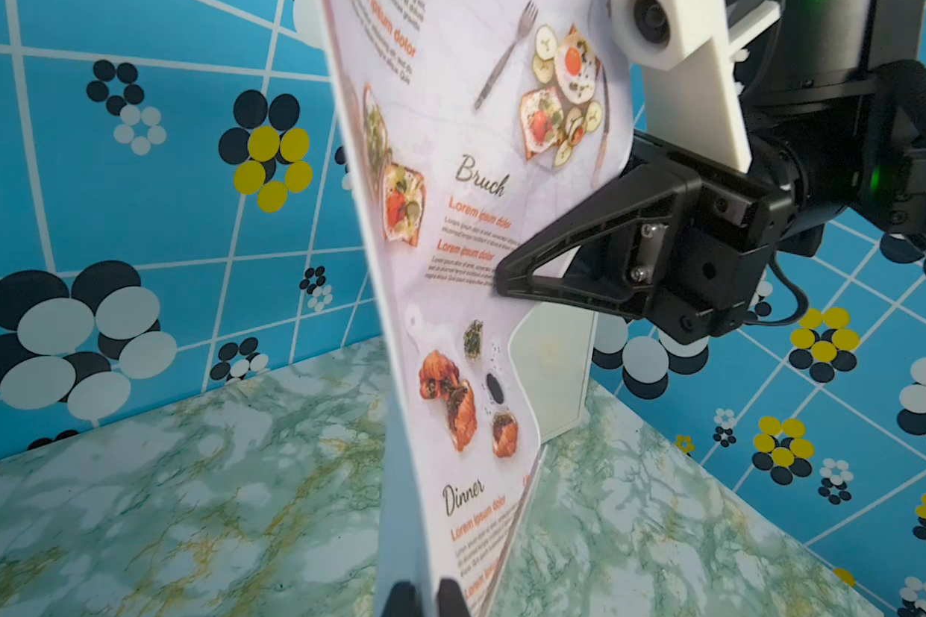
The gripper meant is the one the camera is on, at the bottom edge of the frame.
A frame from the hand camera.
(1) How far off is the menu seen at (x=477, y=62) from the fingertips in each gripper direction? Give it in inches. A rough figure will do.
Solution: right 1, then up 3, then forward 5
